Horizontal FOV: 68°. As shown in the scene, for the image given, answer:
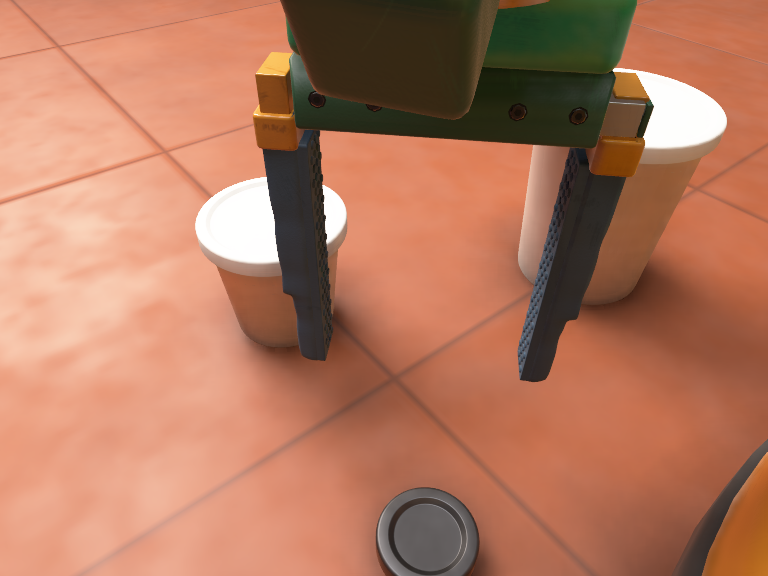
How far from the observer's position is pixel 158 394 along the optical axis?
286 millimetres

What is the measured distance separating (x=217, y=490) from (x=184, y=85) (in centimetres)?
44.8

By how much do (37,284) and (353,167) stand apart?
0.769ft

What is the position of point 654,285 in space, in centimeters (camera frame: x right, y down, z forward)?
(16.8, -0.2, 35.1)

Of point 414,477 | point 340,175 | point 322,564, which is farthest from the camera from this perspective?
point 340,175

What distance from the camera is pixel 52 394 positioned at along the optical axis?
0.285m

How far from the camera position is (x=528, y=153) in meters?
0.472

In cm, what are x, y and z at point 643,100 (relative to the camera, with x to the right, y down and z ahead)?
(6.9, -4.9, 15.0)

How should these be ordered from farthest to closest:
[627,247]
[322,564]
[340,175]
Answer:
[340,175] > [627,247] > [322,564]

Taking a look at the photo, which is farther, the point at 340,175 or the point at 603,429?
the point at 340,175

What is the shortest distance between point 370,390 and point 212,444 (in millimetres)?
80

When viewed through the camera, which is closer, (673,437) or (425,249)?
(673,437)

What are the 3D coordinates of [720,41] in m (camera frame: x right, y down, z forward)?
(0.402, -0.294, 0.677)

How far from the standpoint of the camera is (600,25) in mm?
128

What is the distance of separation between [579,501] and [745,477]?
0.236 feet

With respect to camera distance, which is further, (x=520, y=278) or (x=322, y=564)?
(x=520, y=278)

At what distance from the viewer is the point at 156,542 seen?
9.10 inches

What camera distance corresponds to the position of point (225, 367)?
0.982ft

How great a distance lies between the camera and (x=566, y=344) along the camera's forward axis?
31.4 cm

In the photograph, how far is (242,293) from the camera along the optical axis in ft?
0.918

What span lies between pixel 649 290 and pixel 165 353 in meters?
0.286

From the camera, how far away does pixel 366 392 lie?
0.288 meters

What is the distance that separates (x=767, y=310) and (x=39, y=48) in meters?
0.737
